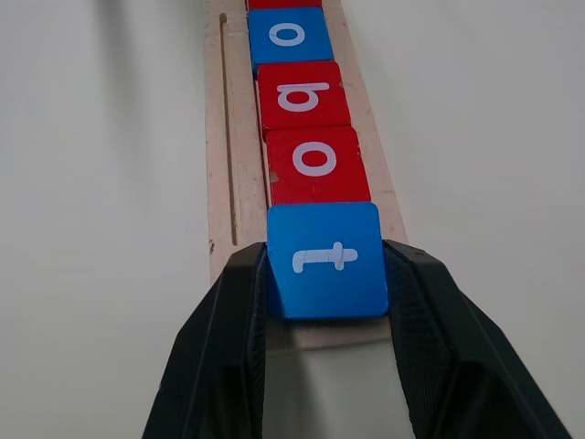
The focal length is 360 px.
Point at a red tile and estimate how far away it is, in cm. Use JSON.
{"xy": [315, 165], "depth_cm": 10.7}
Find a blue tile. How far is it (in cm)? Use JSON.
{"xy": [289, 34], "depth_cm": 13.1}
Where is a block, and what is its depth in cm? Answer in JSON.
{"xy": [325, 251], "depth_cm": 8.9}
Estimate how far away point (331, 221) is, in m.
0.092
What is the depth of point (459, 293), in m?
0.069
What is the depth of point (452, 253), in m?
0.115
